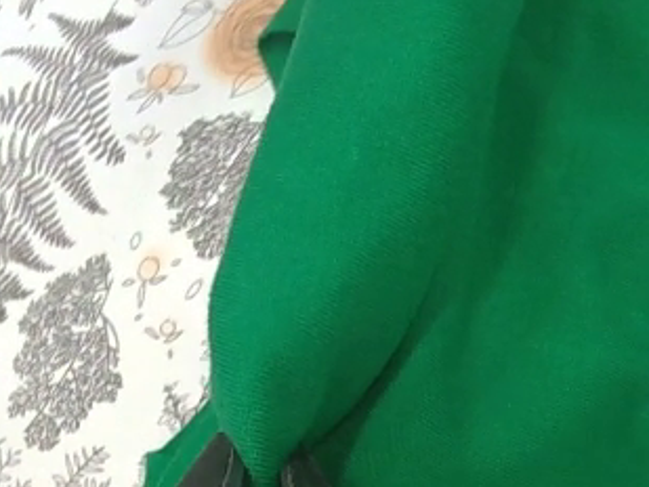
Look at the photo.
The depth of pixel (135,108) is 33.1 centimeters.
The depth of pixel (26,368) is 30.6 centimeters.
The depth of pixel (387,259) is 13.8 centimeters.
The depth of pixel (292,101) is 15.1 centimeters.
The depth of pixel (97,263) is 31.1 centimeters.
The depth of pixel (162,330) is 28.7 centimeters.
